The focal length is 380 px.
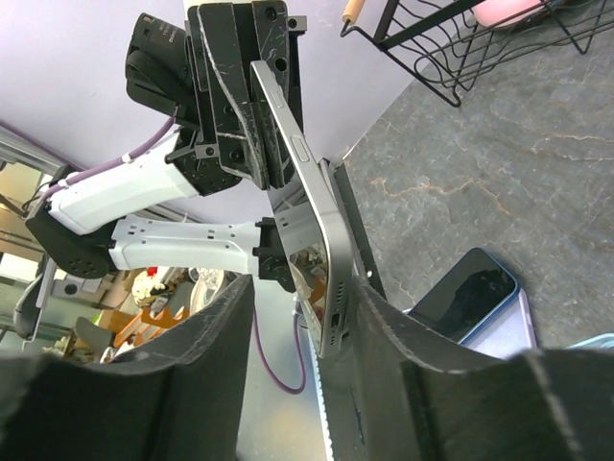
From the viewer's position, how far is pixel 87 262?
47.7 centimetres

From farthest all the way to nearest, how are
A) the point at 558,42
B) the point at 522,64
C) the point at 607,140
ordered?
the point at 522,64
the point at 558,42
the point at 607,140

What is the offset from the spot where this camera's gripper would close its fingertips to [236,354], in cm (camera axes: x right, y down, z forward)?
(-1.6, 1.2, -5.1)

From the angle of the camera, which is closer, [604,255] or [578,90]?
[604,255]

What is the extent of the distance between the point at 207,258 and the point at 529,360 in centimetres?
49.3

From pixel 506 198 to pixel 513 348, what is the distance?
164mm

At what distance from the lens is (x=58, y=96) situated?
2.052 ft

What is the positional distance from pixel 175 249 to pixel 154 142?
0.148 m

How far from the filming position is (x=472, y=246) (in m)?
0.420

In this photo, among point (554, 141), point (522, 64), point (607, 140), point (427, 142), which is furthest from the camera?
point (427, 142)

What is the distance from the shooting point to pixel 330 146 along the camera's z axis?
79.3 centimetres

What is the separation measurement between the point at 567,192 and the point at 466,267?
0.117 metres

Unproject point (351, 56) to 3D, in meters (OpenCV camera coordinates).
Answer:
(0.084, -0.314, 0.670)

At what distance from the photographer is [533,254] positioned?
1.180 ft

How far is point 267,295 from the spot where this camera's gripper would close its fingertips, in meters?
0.634

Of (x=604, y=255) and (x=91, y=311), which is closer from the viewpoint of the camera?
(x=604, y=255)

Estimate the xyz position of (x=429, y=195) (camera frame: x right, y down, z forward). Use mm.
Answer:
(168, -49, 508)

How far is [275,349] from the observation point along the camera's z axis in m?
0.665

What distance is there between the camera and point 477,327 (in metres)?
0.358

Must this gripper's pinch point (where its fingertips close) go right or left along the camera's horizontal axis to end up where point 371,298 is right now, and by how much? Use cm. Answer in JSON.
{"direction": "right", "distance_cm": 2.2}

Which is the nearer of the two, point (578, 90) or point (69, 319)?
point (578, 90)

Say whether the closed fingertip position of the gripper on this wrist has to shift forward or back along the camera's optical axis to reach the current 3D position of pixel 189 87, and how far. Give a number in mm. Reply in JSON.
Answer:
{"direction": "forward", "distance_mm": 160}

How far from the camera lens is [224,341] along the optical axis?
88 mm

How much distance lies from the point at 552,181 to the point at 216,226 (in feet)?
1.313

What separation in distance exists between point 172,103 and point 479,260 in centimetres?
33.0

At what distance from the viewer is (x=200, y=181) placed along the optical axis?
38.5cm

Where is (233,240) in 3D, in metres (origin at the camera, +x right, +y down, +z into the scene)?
(-0.096, 0.012, 0.505)
